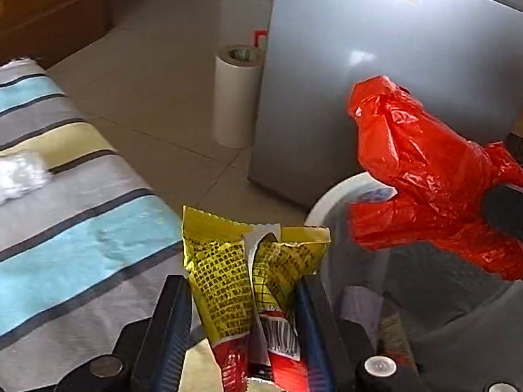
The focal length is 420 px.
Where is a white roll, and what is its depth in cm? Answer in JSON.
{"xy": [240, 66], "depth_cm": 95.5}
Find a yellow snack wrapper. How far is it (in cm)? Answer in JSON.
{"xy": [244, 272], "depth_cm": 11.2}
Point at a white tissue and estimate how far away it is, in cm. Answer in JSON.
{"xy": [10, 176], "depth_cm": 23.0}
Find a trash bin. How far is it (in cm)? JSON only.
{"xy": [478, 330], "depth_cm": 34.7}
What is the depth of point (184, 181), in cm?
101.1
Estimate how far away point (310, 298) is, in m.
0.104
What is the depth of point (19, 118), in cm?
31.2
